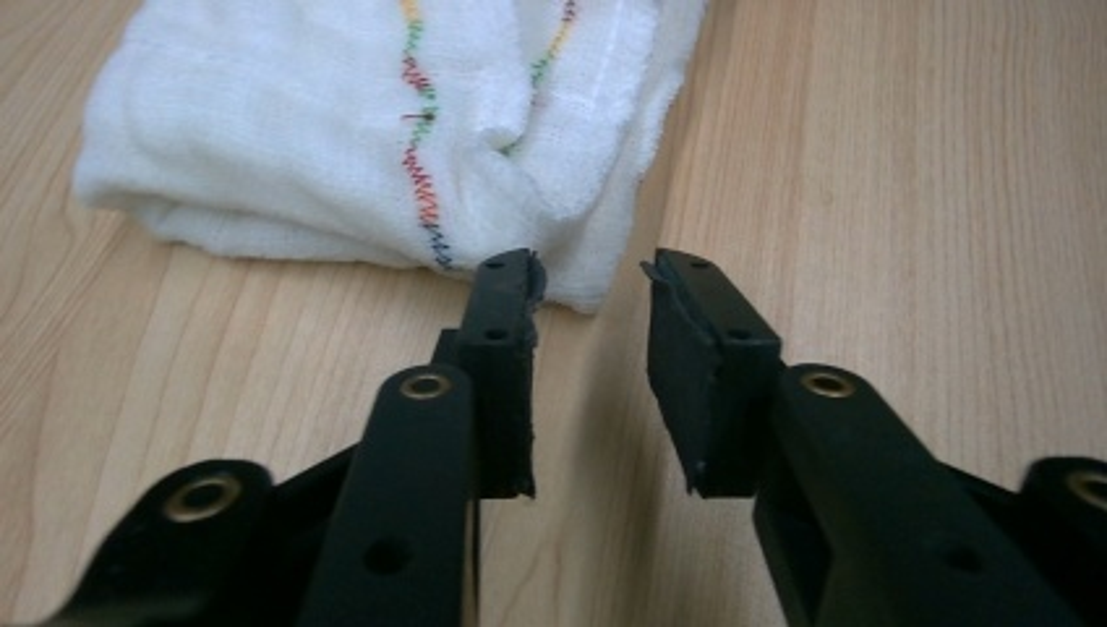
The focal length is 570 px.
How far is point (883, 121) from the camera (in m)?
0.147
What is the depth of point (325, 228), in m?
0.130
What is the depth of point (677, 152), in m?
0.149
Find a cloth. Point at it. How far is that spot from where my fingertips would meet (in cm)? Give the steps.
Where the fingertips would meet: at (605, 346), depth ≈ 11.2 cm
Cloth: at (400, 134), depth ≈ 12.1 cm
Ahead = object depth − fingertip depth = 12.1 − 11.2 = 0.9 cm
Right of the fingertips ≈ -4.3 cm
Down from the fingertips ≈ -4.5 cm
Distance = √(ahead² + right² + down²) = √(0.9² + (-4.3)² + (-4.5)²) = 6.3 cm
